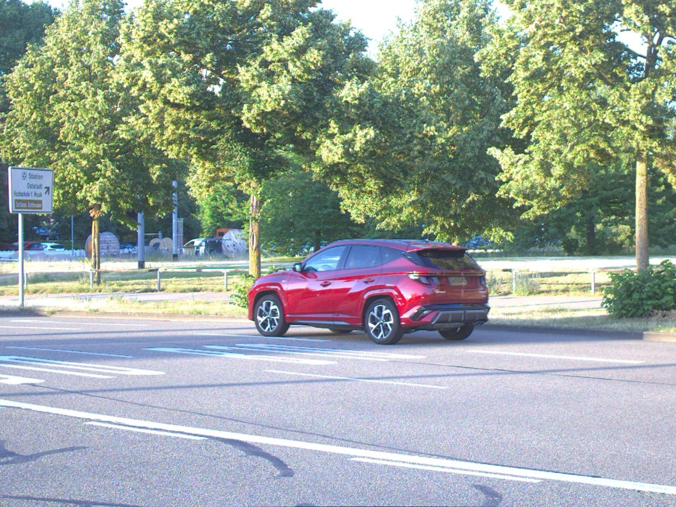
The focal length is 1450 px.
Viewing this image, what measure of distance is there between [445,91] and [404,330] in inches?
676

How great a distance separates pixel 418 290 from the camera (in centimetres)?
2204

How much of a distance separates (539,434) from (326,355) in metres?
8.78

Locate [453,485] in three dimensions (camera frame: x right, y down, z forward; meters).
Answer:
(0.74, 1.47, 9.24)

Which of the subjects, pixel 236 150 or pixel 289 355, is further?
pixel 236 150

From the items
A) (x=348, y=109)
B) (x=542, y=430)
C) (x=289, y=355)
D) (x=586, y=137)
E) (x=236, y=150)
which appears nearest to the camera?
(x=542, y=430)

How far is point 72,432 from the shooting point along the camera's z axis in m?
11.7

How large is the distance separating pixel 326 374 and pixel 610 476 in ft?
25.4

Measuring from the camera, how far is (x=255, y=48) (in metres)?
33.0

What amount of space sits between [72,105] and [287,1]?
14411mm

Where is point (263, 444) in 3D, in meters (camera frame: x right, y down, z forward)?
(-0.56, 1.44, 11.01)

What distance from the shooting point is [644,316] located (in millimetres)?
26616

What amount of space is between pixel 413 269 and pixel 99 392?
8.30 m

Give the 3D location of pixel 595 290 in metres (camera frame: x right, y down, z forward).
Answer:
(6.62, 0.93, 37.20)

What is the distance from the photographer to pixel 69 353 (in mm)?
20452

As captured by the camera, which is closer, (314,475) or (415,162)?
(314,475)

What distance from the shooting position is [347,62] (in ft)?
110

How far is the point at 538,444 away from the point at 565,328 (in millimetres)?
14512

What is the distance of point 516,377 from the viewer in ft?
55.5

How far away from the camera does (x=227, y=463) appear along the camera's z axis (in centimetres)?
1009

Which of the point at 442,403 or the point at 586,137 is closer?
the point at 442,403

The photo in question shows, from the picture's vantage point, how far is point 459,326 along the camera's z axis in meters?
22.1

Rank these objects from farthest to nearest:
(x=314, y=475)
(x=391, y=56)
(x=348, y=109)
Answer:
(x=391, y=56)
(x=348, y=109)
(x=314, y=475)
